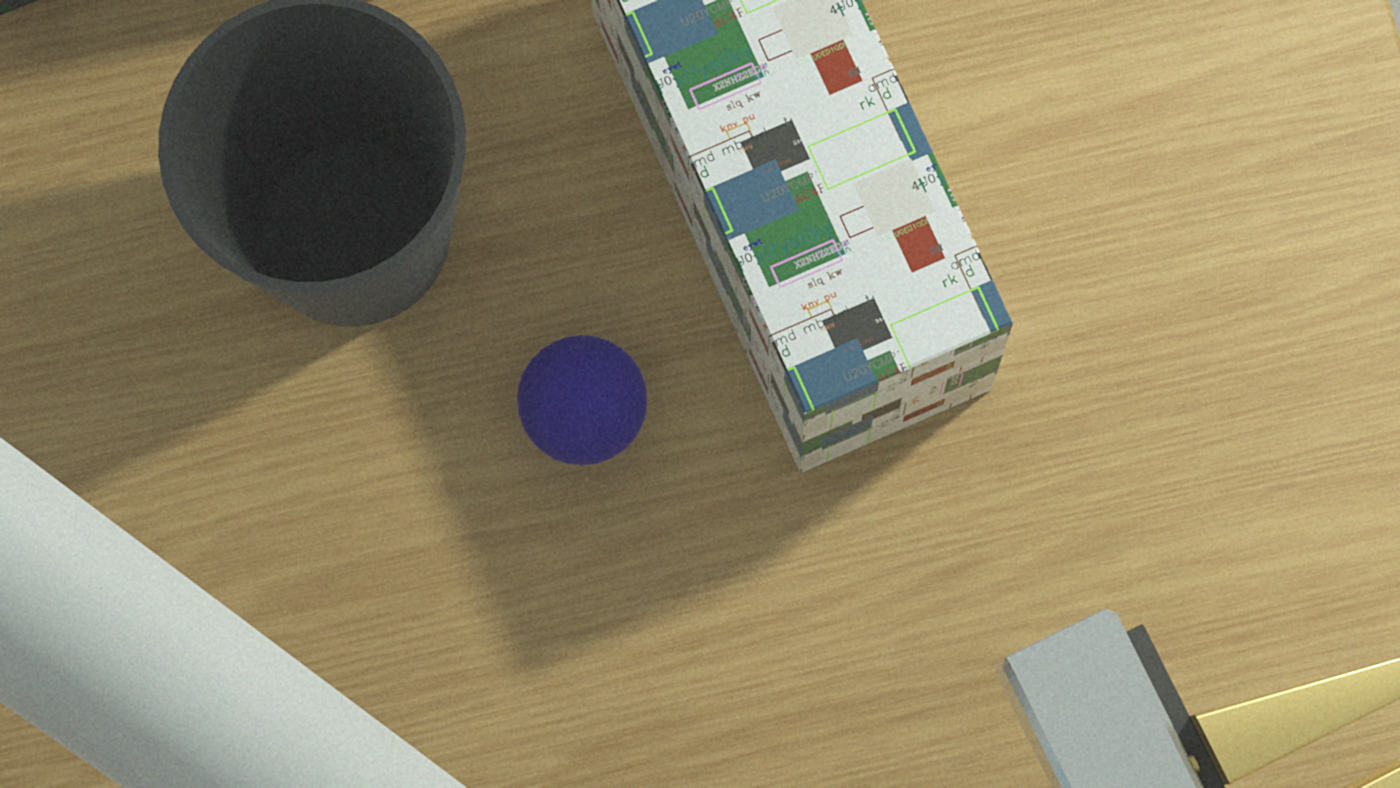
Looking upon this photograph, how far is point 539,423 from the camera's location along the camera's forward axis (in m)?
1.100

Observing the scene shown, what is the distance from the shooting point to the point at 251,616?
1.123 metres

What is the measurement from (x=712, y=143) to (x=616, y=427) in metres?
0.101

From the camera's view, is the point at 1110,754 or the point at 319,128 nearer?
the point at 1110,754

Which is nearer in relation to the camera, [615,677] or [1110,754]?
[1110,754]

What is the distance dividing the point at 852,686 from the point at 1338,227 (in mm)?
210

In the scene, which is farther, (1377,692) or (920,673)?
(920,673)

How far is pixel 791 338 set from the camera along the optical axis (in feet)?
3.397

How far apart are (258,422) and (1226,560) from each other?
30.2cm

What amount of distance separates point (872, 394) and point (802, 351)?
0.028m

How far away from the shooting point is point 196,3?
3.808 ft

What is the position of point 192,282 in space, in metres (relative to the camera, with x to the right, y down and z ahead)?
(-0.159, -0.035, 1.143)

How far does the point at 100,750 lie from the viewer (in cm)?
86.2

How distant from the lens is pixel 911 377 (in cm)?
104.9

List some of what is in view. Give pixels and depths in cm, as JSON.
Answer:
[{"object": "ball", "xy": [582, 400], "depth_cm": 109.4}]

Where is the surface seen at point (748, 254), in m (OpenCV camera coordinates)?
(0.014, -0.040, 1.040)

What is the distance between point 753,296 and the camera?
103.8 centimetres

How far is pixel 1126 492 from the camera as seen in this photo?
1126 millimetres
